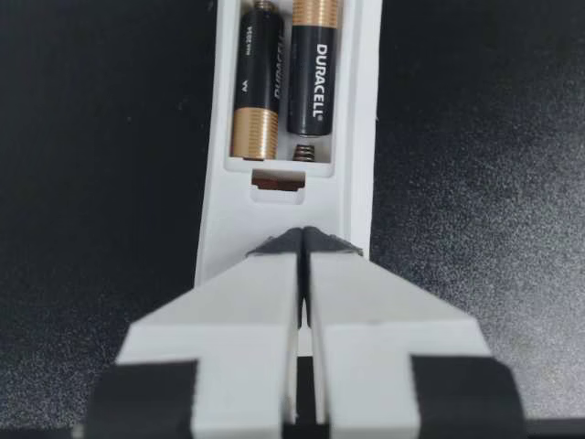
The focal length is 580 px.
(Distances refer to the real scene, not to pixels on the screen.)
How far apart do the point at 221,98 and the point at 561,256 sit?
0.405 ft

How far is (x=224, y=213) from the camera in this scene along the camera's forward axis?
0.17 m

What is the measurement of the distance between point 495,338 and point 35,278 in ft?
0.51

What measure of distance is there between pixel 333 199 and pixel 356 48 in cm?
5.0

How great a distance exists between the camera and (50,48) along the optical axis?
0.20m

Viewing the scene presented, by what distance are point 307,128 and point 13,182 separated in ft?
0.34

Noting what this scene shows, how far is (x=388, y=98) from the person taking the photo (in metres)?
0.20

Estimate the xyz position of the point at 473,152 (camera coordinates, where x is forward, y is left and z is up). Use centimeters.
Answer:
(19.9, -5.5, 2.2)

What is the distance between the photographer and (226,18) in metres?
0.18

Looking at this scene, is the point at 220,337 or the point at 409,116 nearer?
the point at 220,337

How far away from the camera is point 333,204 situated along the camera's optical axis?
169 mm

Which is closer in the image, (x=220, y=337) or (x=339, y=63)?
(x=220, y=337)

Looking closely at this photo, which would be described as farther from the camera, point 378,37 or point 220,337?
point 378,37

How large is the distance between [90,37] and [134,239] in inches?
2.86

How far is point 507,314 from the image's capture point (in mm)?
194

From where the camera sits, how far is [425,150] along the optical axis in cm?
19.9

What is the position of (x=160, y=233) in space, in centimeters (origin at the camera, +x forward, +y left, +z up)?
(19.5, 5.0, -0.6)

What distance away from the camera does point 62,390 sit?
0.19m

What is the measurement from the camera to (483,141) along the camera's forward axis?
0.20 metres

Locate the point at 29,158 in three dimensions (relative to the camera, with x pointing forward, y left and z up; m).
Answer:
(0.198, 0.095, 0.020)

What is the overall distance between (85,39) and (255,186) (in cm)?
8.7
